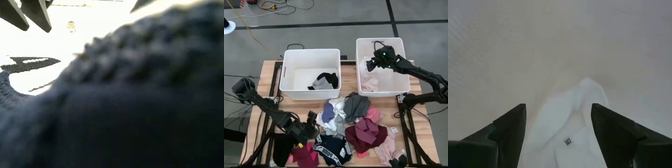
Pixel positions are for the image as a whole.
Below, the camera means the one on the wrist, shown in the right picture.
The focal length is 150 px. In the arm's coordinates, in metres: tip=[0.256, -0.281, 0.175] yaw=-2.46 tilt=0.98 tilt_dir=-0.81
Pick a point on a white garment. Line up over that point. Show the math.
White garment: at (570, 131)
Going straight down, the gripper lands at: (563, 150)
Error right in the image ≈ 0.012 m
Error up in the image ≈ 0.025 m
Image right, in the arm's axes = (cos(yaw), sin(yaw)) = (cos(-2.46), sin(-2.46)) = (-0.777, -0.630)
Image up, in the arm's axes = (-sin(yaw), cos(yaw)) = (0.630, -0.777)
Move = error right · image right + error up · image up = 0.012 · (-0.777, -0.630) + 0.025 · (0.630, -0.777) = (0.006, -0.027) m
New position = tip + move = (0.256, -0.281) + (0.006, -0.027) = (0.262, -0.308) m
Distance to move = √(0.006² + (-0.027)²) = 0.028 m
Lined up to begin with (within 0.02 m)? 0.028 ≥ 0.02, so no
